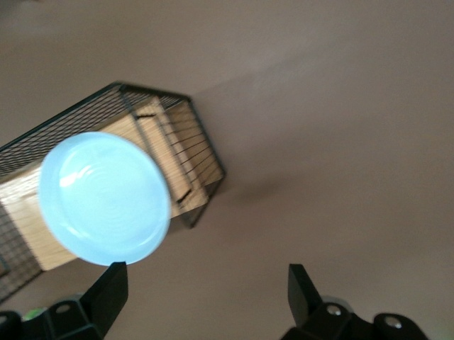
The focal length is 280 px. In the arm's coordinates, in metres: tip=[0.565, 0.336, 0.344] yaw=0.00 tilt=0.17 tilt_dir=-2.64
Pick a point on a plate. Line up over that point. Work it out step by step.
Plate: pixel (104, 197)
Going straight down, the gripper lands at: (250, 165)
Offset right in the picture ≈ -0.151 m
Offset up in the picture ≈ 0.001 m
Picture right, in the arm's axes = (cos(yaw), sin(yaw)) = (cos(0.00), sin(0.00)) = (1.000, 0.000)
Picture up, in the arm's axes = (-sin(yaw), cos(yaw)) = (0.000, 1.000)
Move = offset right × picture right + offset up × picture up = -0.151 × (1.000, 0.000) + 0.001 × (0.000, 1.000) = (-0.151, 0.001) m
Goal = tip + move = (0.565, 0.336) + (-0.151, 0.001) = (0.414, 0.337) m
Distance to move = √((-0.151)² + 0.001²) = 0.151 m
Already lined up (within 0.02 m)? 0.151 ≥ 0.02, so no
